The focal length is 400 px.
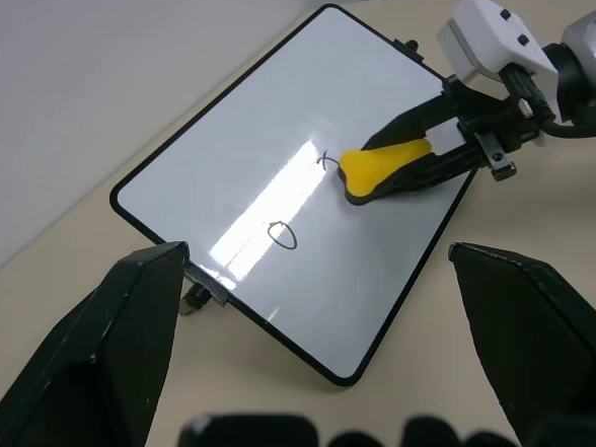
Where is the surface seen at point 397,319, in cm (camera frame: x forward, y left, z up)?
(27.4, -6.8, -6.6)

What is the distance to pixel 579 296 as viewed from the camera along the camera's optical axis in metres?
0.069

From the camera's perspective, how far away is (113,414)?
62mm

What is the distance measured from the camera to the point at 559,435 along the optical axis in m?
0.053

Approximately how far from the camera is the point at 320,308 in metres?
0.274

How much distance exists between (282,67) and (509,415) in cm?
31.4

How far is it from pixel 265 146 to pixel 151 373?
0.244m

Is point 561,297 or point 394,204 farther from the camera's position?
point 394,204

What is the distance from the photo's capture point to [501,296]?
82mm

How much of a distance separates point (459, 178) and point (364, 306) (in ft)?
0.451

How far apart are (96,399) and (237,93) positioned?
287 millimetres

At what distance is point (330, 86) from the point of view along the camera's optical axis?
0.342 m

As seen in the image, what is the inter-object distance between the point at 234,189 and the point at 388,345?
15.0 cm

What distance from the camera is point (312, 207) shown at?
0.296 metres

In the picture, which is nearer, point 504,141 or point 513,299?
point 513,299

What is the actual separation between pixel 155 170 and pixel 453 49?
0.202 metres

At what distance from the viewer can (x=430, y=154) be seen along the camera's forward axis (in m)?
0.277

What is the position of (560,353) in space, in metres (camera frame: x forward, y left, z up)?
(0.066, -0.043, -0.021)

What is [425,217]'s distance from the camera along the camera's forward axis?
1.025ft

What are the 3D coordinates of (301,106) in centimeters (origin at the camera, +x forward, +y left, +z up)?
(32.6, -0.3, 9.5)

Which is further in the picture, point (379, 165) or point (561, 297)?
point (379, 165)
